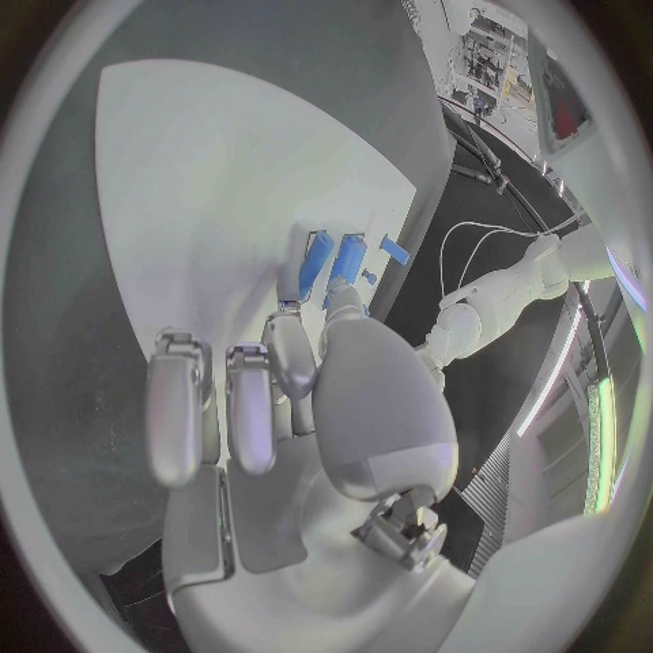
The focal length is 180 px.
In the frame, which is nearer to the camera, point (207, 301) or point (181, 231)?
point (181, 231)

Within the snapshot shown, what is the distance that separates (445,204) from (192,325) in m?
0.79

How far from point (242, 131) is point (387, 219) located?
21.8cm

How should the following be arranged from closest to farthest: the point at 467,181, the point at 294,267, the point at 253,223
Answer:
1. the point at 253,223
2. the point at 294,267
3. the point at 467,181

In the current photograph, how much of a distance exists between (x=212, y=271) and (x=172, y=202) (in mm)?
40

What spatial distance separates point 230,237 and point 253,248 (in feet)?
0.06

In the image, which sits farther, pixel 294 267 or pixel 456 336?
pixel 456 336

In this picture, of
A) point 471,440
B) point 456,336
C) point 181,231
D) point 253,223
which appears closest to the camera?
point 181,231

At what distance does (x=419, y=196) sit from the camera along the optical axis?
0.31m

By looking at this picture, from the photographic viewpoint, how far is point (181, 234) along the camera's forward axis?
7.0 centimetres

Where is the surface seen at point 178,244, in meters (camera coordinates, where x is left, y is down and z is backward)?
(0.069, -0.032, -0.071)

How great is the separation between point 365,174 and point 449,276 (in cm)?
62.1

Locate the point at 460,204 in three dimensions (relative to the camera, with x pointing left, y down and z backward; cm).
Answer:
(-51.7, -35.6, -49.9)

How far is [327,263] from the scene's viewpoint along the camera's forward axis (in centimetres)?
16.1

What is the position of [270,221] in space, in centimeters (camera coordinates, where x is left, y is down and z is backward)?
(3.1, -5.3, -10.6)

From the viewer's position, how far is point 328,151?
4.26 inches

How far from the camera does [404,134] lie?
0.530 ft

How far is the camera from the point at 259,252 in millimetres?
112

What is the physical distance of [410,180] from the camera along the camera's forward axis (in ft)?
0.77

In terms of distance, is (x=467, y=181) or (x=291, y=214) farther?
(x=467, y=181)

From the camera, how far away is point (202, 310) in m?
0.10

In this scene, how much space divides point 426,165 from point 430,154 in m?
0.02

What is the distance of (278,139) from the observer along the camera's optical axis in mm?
81
